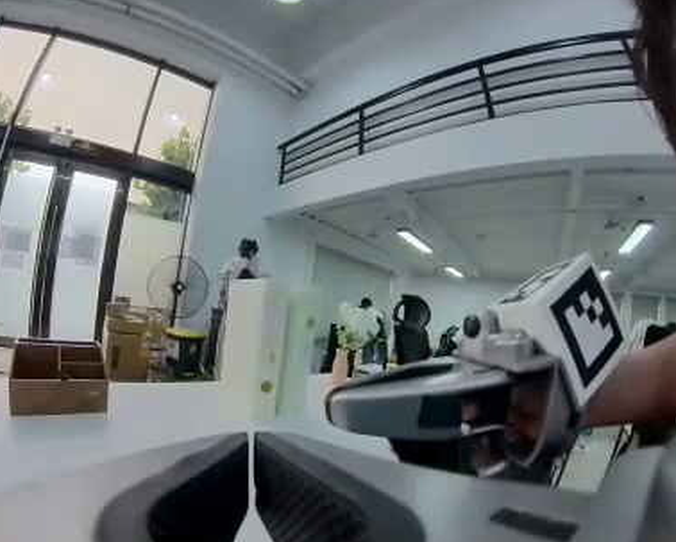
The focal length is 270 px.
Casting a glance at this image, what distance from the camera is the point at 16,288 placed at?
5.283ft

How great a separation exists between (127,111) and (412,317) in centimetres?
417.0

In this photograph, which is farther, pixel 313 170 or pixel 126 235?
pixel 313 170

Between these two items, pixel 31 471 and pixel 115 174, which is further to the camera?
pixel 115 174

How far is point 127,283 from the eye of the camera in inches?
106.55

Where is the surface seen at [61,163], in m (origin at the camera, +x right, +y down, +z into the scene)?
(-3.151, -1.465, 2.041)

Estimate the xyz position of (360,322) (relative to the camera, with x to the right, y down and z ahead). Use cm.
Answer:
(7.6, 16.9, 90.0)

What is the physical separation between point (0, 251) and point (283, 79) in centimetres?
489.4

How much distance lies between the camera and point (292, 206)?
12.406 ft

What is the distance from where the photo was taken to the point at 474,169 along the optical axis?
241.6 cm

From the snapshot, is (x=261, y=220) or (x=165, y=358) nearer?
(x=165, y=358)

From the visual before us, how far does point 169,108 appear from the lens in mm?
3171

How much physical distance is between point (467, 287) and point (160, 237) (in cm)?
669.6

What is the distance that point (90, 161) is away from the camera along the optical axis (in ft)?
7.538

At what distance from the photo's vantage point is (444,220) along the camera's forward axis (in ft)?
14.140

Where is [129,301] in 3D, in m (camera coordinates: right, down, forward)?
(-2.415, 0.322, 2.511)

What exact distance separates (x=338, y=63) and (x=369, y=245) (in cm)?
371.1

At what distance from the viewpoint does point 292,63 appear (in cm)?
415.9

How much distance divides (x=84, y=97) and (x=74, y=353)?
13.344 ft

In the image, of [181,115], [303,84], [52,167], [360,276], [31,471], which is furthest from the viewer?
[360,276]

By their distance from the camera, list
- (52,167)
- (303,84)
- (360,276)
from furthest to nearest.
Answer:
1. (360,276)
2. (303,84)
3. (52,167)

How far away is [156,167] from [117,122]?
853 mm

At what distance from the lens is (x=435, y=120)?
2838 mm
